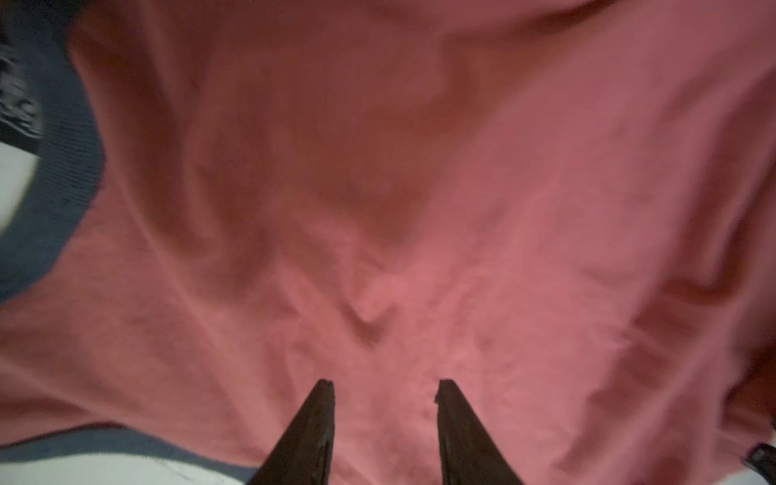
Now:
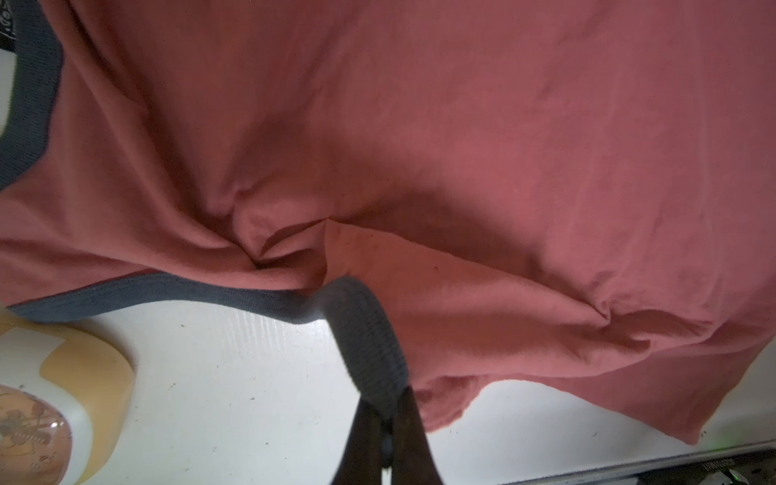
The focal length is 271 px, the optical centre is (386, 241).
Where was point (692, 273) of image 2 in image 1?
out of view
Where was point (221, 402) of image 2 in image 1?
out of view
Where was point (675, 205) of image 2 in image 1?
[645, 447]
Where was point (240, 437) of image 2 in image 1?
out of view
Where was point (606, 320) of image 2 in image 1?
out of view
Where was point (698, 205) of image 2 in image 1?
[663, 448]
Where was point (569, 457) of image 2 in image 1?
out of view
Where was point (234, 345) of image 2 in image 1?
out of view
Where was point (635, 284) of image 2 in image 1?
out of view
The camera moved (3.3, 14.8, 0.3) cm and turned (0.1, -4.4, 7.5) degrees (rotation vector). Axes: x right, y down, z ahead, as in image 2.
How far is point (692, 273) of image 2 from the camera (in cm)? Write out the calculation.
Same point in image 1: out of view, so can't triangulate
Depth ~ 21.0 cm
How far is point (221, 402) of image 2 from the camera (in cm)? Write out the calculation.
Same point in image 1: out of view, so can't triangulate
Depth ~ 20.2 cm
